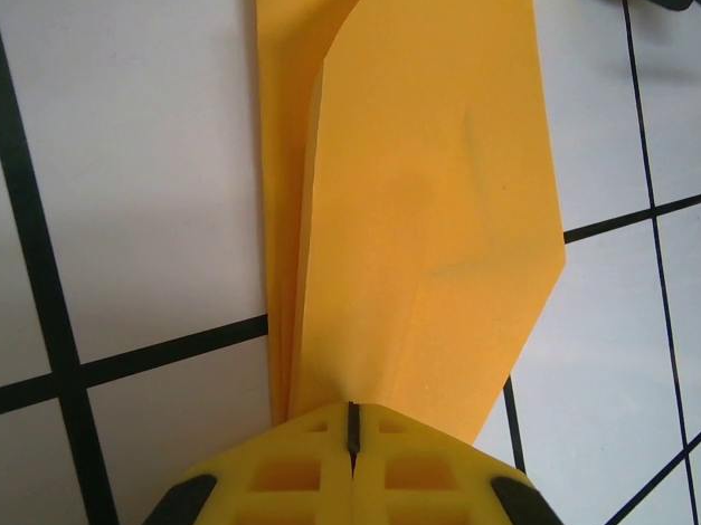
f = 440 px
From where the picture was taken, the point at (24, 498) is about 6.6 cm away.
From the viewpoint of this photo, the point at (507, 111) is 12.6 cm away.
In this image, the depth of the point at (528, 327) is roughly 12.9 cm.
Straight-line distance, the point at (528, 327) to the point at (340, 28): 9.4 cm.
